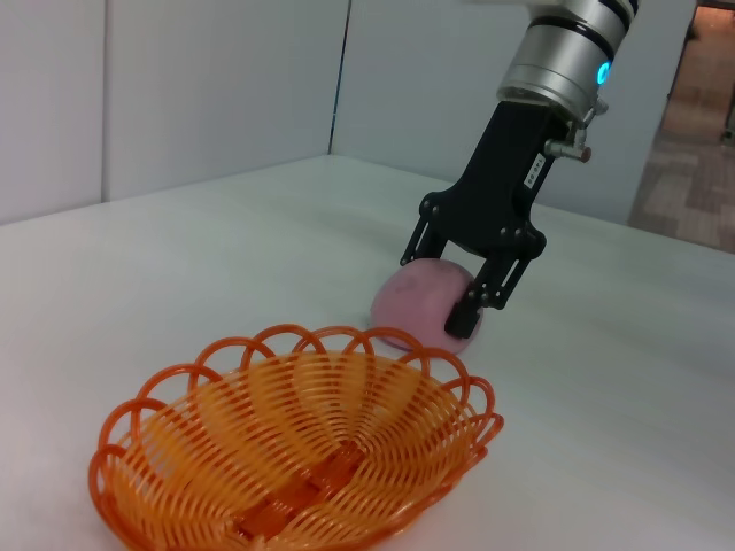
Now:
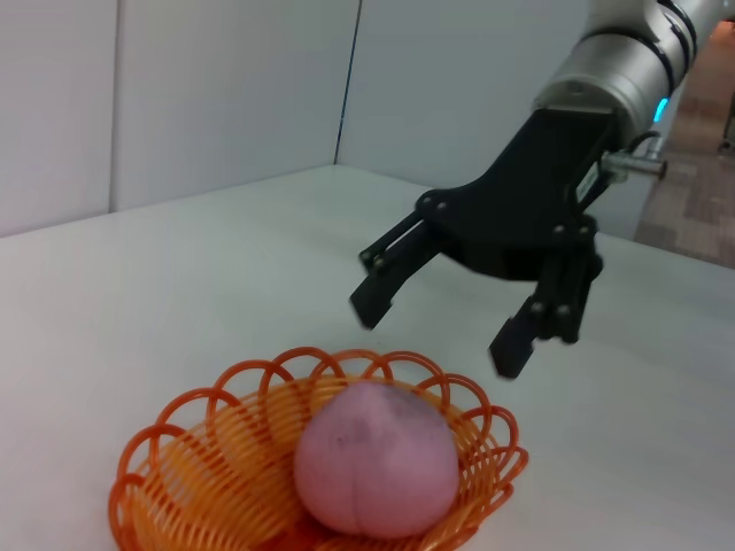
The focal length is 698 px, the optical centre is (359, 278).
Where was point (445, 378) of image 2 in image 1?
[424, 352]
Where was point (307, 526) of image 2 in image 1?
[291, 493]
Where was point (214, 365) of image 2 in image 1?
[202, 346]
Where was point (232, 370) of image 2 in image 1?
[213, 346]
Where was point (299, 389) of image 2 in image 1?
[280, 365]
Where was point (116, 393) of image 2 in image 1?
[104, 373]
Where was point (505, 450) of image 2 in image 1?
[482, 417]
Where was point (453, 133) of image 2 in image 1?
[446, 122]
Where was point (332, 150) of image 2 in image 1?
[326, 141]
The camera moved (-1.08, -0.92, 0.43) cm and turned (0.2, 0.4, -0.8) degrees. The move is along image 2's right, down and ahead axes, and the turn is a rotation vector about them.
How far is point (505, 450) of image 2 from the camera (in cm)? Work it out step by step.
Match in image 1: (482, 417)
Lens distortion: small
With the camera's turn undone = (482, 417) rotated by (-0.2, -0.4, 0.8) degrees = (475, 421)
Shift in x = 475 − 505 = -30 px
Pixels from centre = 475 − 359 = 116 px
Depth = (focal length × move right − pixels from centre × move ahead) ÷ shift = (698 × (-1.08) − 116 × 0.43) ÷ (-30) = (-753.84 − 49.88) ÷ (-30) = -803.72 ÷ (-30) = 26.8 cm
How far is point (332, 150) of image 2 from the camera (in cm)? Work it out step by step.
Match in image 1: (326, 141)
Lens distortion: small
With the camera's turn undone = (326, 141) rotated by (-0.2, -0.4, 0.8) degrees = (323, 143)
Shift in x = 323 − 332 = -9 px, too small to triangulate
Estimated depth ≈ 86.6 cm
